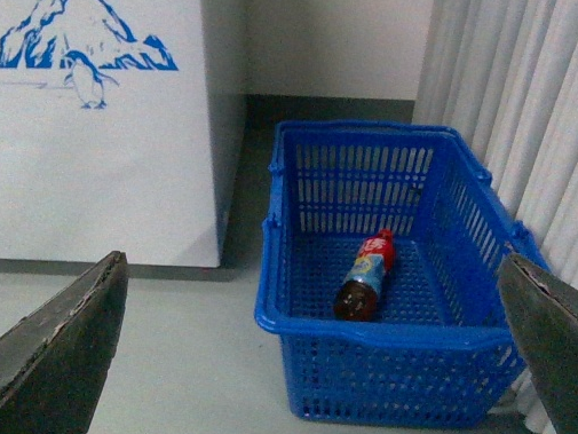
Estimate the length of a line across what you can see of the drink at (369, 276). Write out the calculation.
Physical size: about 5.6 cm
Endpoints: (350, 269), (382, 282)
Size in the image = sqrt((382 - 350)^2 + (282 - 269)^2) = 35 px
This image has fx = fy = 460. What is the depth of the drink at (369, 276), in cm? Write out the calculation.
Distance from the camera = focal length * physical size / size in the image = 460 * 5.6 / 35 = 73.6 cm
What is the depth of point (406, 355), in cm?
52.1
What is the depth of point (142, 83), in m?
0.610
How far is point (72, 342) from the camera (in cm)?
7.7
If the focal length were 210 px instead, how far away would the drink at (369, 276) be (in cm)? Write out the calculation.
Distance from the camera = focal length * physical size / size in the image = 210 * 5.6 / 35 = 33.6 cm
